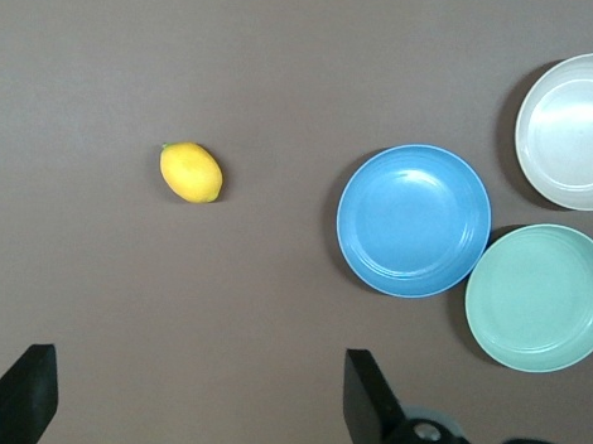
Ignoring perspective, the bigger of the plate at [414, 217] and the lemon is the plate.
From the plate at [414, 217], the spot where the lemon at [191, 170] is lies, in the camera's frame, 28.9 cm left, 5.9 cm up and 4.7 cm back.
